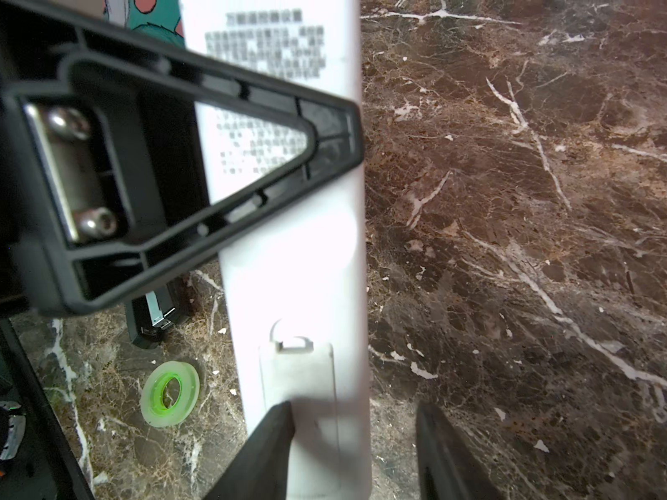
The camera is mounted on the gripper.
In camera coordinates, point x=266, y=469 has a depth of 6.7 centimetres.
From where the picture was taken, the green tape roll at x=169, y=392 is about 27.0 centimetres away.
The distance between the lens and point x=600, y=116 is 25.4 centimetres.
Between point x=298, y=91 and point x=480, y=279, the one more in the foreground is point x=298, y=91.
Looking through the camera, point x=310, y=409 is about 9.2 centimetres away.
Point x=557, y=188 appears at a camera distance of 23.9 centimetres.
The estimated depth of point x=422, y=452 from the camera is 8.0 centimetres.
